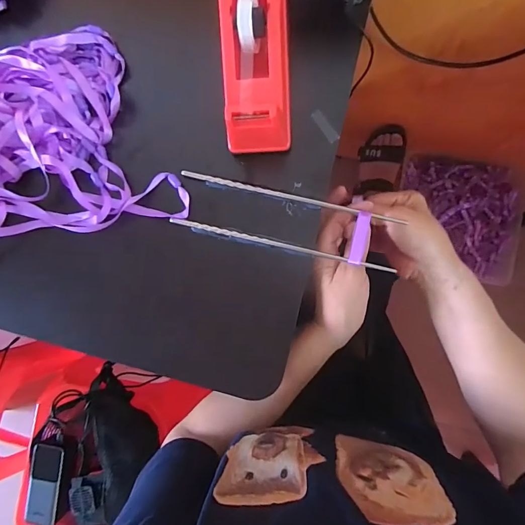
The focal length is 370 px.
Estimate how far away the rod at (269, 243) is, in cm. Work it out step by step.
Edges: (169, 221), (395, 270)
Actual size ≈ 22.6 cm
Size in the image = √((395 − 169)² + (270 − 221)²) = 231 px
Distance = focal length × actual size / size in the image = 370 × 22.6 / 231 = 36.2 cm
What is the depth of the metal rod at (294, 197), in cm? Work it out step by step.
Edges: (180, 173), (406, 222)
Actual size ≈ 22.7 cm
Size in the image = √((406 − 180)² + (222 − 173)²) = 231 px
Distance = focal length × actual size / size in the image = 370 × 22.7 / 231 = 36.4 cm
